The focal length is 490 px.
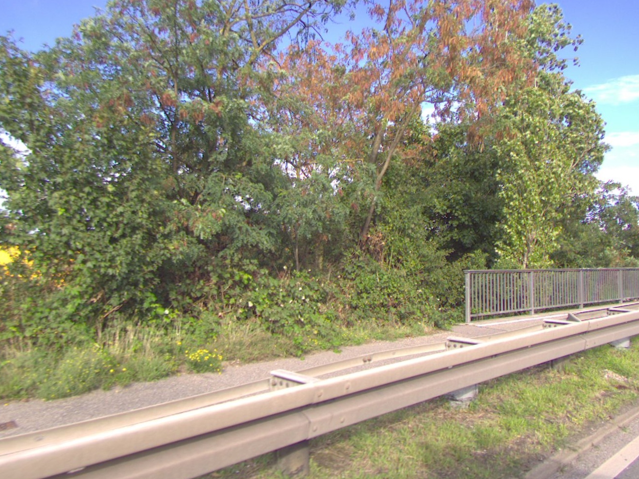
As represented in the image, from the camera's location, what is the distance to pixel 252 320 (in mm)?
7130

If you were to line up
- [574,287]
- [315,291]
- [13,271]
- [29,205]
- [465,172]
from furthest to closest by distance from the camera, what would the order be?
1. [465,172]
2. [574,287]
3. [315,291]
4. [13,271]
5. [29,205]

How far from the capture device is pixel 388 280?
986 centimetres

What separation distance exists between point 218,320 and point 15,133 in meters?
3.62

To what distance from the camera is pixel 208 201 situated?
7570 millimetres

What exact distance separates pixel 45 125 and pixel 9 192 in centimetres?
149

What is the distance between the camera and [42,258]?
595 centimetres

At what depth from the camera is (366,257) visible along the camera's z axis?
1011 centimetres

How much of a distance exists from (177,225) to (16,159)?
215 centimetres

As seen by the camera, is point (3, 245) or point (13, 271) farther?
point (13, 271)

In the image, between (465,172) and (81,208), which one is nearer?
(81,208)

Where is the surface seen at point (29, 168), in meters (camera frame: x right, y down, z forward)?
(-3.48, -0.82, 5.62)

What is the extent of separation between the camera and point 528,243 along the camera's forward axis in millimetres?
13604

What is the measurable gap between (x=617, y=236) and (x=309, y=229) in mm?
16513

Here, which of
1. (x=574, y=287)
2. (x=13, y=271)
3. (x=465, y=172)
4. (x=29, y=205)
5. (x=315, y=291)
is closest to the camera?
(x=29, y=205)

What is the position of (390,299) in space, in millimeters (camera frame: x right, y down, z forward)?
(1408, 1148, 9764)

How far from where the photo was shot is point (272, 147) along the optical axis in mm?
7566

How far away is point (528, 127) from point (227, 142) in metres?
8.24

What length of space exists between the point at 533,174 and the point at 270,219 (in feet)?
23.2

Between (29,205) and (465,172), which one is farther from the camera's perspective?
(465,172)

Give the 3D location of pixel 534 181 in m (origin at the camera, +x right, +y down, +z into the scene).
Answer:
(5.58, -1.45, 13.11)

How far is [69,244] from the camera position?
579cm

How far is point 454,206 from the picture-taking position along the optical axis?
15.9 meters
